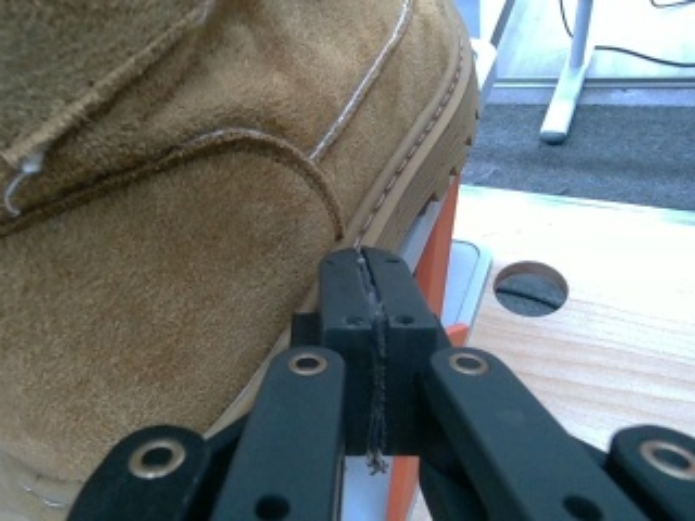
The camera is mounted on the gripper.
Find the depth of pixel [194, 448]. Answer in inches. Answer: About 2.2 inches
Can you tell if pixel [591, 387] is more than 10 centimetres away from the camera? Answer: Yep
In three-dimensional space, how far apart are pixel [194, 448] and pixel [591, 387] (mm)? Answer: About 298 millimetres
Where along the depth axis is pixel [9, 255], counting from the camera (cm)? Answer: About 9.7 centimetres
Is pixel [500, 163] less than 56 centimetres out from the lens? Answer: Nope
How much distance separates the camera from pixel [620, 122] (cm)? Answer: About 135.2 centimetres
